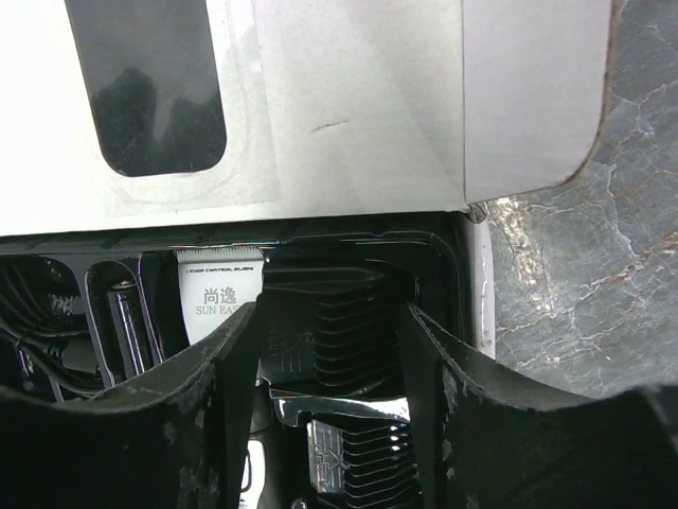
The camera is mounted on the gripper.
<question>Compared with pixel (x=292, y=99), is pixel (x=273, y=438) farther from the camera? Reply YES or NO.</question>
<answer>YES.</answer>
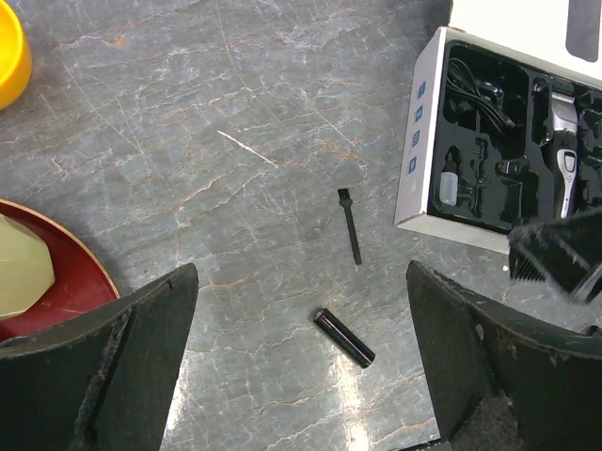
<question>Compared with pixel (x=339, y=254), is pixel (x=78, y=384) farther from the camera? Reply YES or NO.</question>
<answer>NO.</answer>
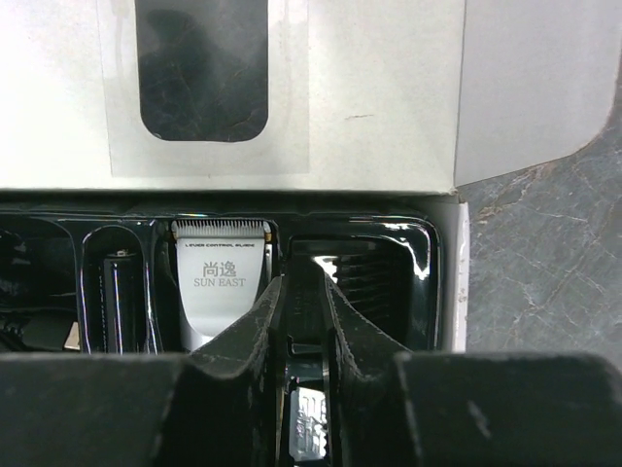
<question>Compared with pixel (x=596, y=97), is pixel (x=431, y=89) farther from the camera? Reply YES or NO.</question>
<answer>YES.</answer>
